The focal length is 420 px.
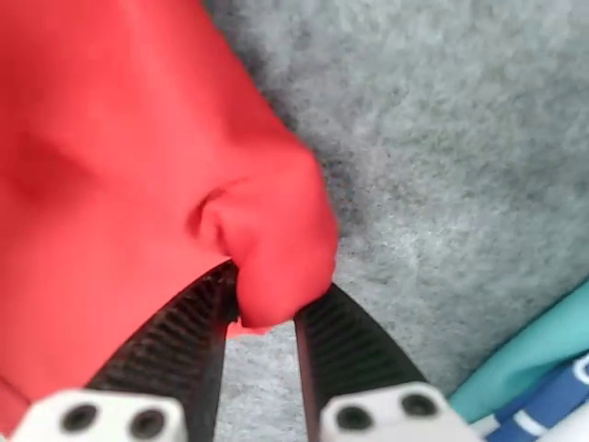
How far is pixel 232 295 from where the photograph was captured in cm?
12.2

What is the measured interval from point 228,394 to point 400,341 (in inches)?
3.44

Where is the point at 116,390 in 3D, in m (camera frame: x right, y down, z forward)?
(-0.033, 0.034, 0.081)

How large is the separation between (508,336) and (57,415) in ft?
0.49

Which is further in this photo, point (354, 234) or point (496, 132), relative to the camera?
point (354, 234)

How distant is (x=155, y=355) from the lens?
9.1 centimetres

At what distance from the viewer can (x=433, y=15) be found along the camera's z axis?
98 millimetres

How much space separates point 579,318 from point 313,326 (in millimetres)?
93

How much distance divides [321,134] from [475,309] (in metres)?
0.09

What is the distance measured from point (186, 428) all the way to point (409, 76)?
0.09 meters

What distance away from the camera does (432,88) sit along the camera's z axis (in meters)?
0.11

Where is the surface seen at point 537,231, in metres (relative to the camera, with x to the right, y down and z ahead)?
(0.077, 0.005, 0.129)

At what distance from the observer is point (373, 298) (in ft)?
0.50

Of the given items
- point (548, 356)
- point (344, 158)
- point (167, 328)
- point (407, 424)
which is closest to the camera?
point (407, 424)

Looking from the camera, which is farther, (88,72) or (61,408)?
(88,72)

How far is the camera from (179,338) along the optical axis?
0.10 m

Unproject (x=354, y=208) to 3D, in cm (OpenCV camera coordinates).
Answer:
(2.1, -0.2, 13.1)

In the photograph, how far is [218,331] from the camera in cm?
10.5

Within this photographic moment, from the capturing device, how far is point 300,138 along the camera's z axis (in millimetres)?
119

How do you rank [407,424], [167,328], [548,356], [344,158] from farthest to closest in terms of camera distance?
[548,356], [344,158], [167,328], [407,424]

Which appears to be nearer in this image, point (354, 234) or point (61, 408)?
point (61, 408)

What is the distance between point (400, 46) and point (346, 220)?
5.4 cm

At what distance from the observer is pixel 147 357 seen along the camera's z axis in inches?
3.53
